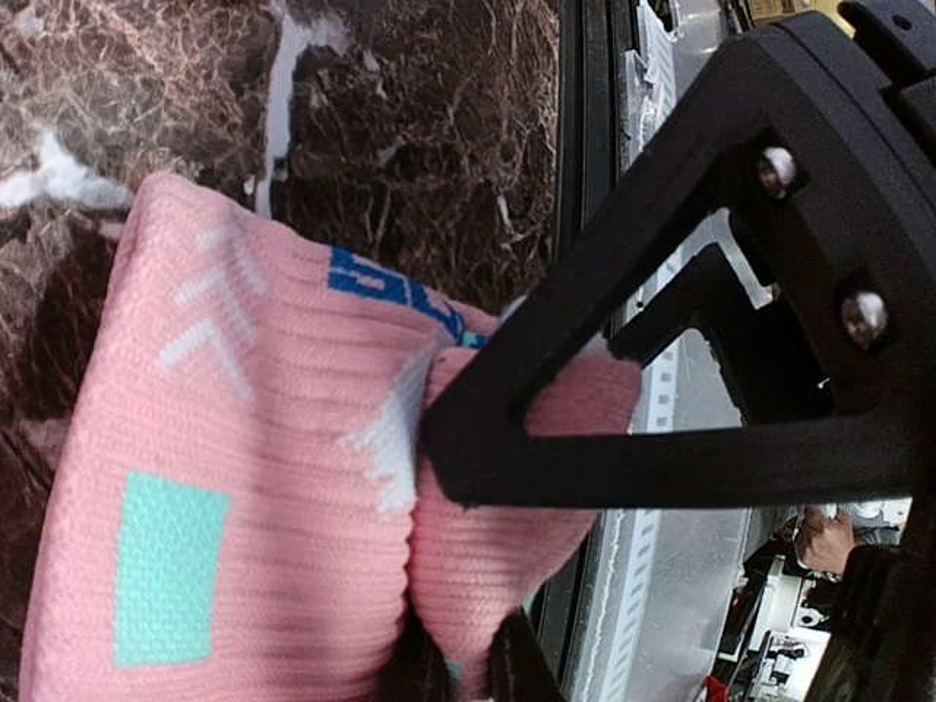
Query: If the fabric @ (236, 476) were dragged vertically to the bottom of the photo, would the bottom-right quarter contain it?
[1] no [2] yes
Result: [1] no
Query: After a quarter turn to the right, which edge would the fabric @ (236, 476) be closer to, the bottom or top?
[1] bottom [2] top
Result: [2] top
